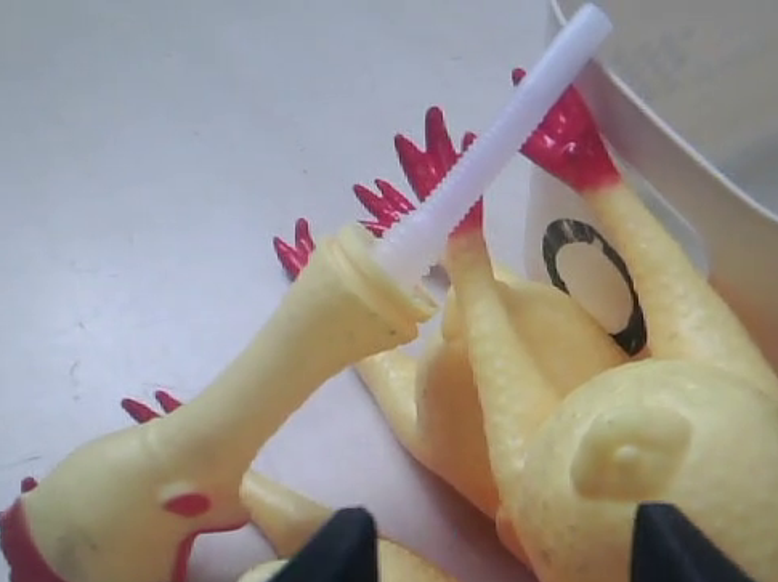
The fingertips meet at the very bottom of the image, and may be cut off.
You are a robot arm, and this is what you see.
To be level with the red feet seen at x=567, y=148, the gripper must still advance 15.3 cm.
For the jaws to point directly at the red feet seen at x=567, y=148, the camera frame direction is up.
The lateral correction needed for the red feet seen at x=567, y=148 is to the right.
